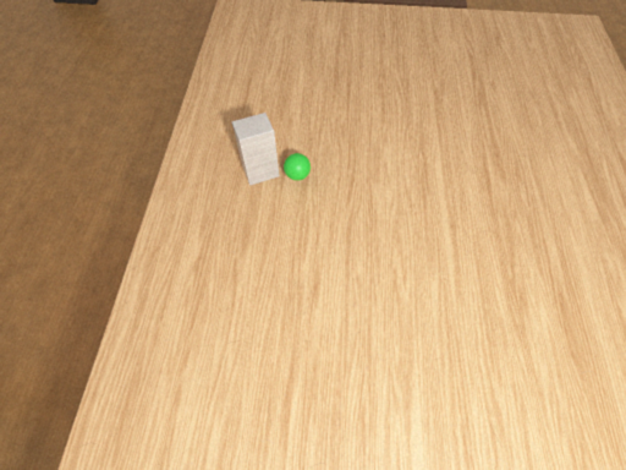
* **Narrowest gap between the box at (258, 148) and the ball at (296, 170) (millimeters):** 8
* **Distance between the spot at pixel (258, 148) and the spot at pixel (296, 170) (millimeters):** 63
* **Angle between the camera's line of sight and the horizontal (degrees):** 61
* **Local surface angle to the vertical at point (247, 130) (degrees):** 89
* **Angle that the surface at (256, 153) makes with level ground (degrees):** 90
